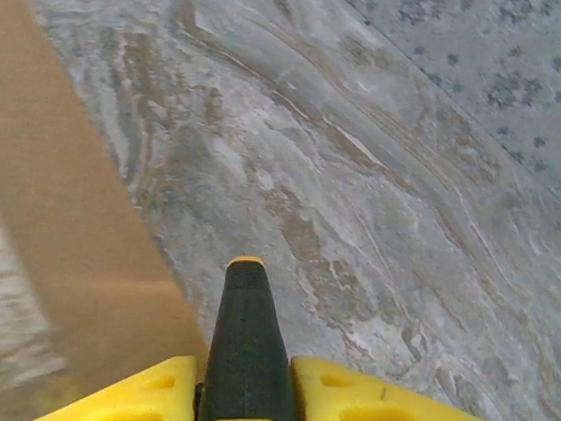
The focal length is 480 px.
1. Which of these is closer to the viewer: point (407, 89) or point (208, 50)? Tell me briefly.
Point (208, 50), I think.
2. How far back from the lens is point (360, 90), in cm? Answer in a sentence.
It's about 41.9 cm away.
3. Estimate the distance from the camera to point (532, 304). Give it in cm. Tell me briefly.
About 42.9 cm.
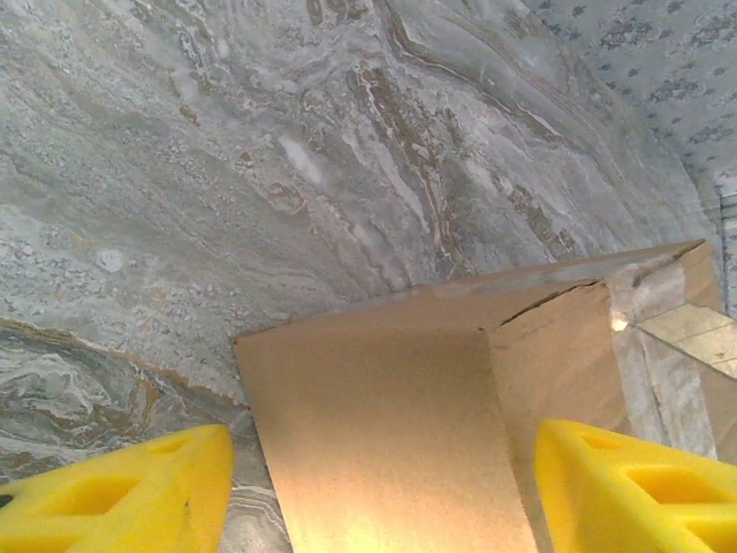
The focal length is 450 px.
4. Which of these is closer to the viewer: point (510, 46) or point (226, 216)? Tell me briefly.
Point (226, 216), I think.
5. How far back from the lens is point (312, 263), in cm? Answer in a sentence.
It's about 25.8 cm away.
6. Estimate the distance from the camera to point (237, 315). Give it in cm. Tell me briefly.
About 22.9 cm.
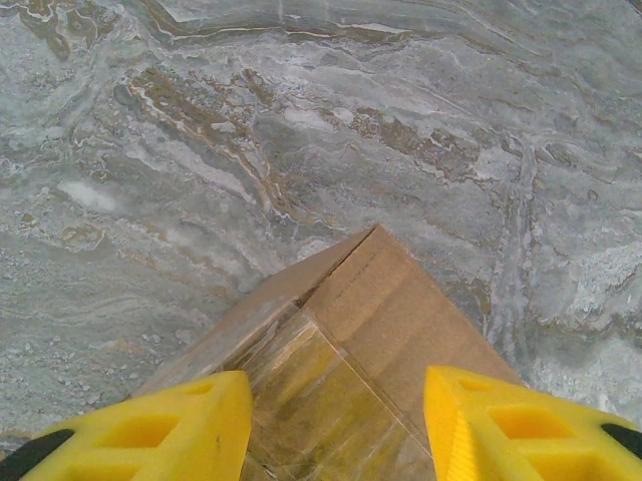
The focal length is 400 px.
7. Which of these is closer to the viewer: point (617, 252) or point (238, 179)? Tell me briefly.
Point (238, 179), I think.
8. How far back from the lens is point (25, 93), in cm? Answer in a sentence.
It's about 23.7 cm away.
9. Estimate the distance from the camera to point (353, 121). Give it in cm. Tell me briefly.
About 31.0 cm.
